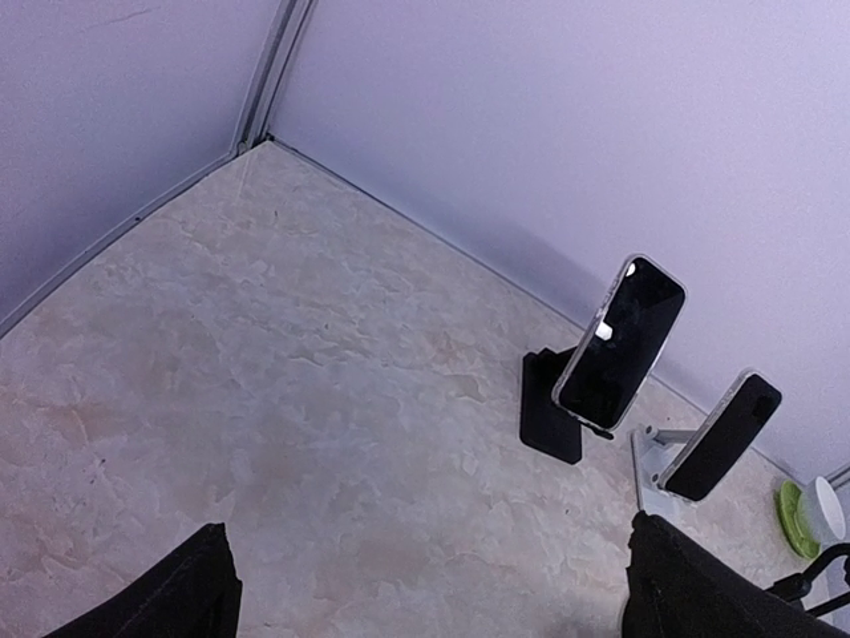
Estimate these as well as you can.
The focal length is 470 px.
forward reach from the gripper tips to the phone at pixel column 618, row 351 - 10.5 in
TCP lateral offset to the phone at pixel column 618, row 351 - Right: 6.5 in
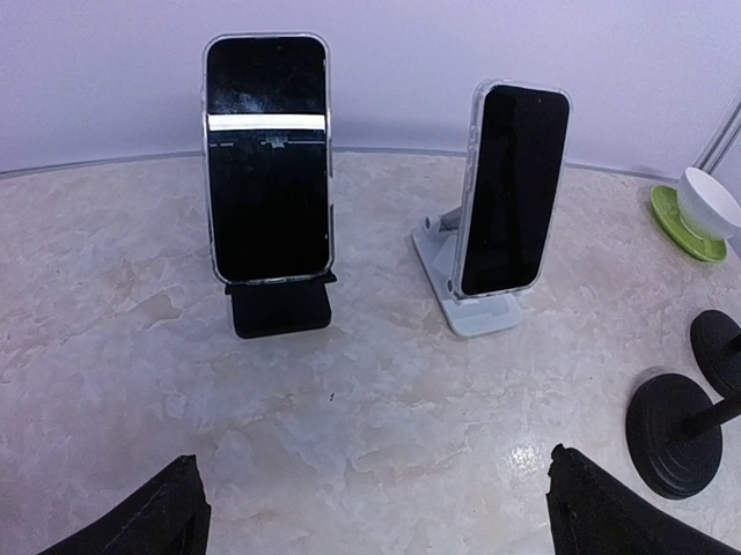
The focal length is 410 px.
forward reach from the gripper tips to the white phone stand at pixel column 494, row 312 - 8.1 in
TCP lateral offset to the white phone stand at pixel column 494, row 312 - Right: 3.8 in
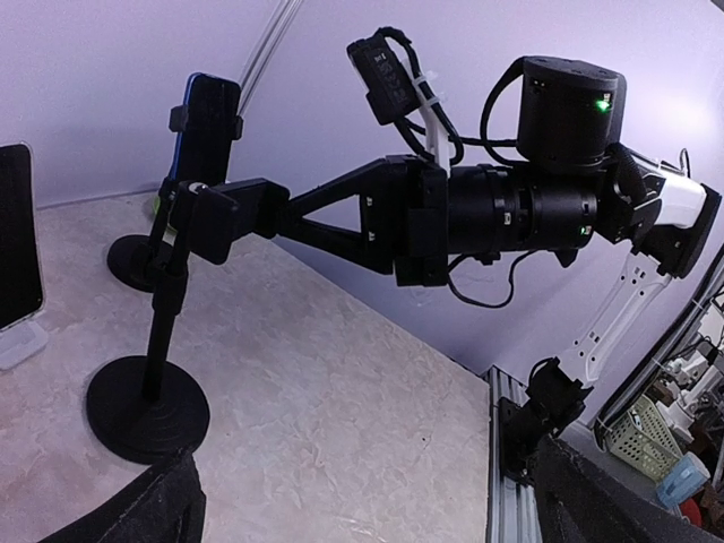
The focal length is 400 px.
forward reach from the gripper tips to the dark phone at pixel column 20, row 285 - 6.3 in
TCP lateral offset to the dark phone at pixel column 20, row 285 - Left: 11.4 in
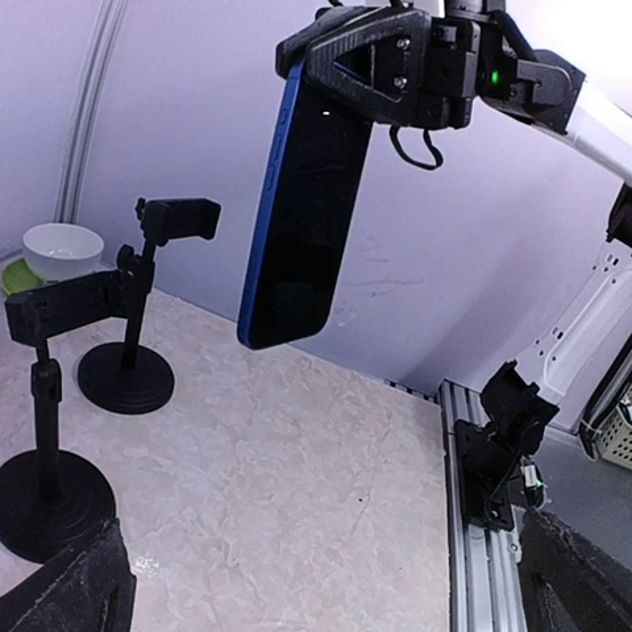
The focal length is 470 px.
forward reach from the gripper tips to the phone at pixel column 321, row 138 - 6.4 in
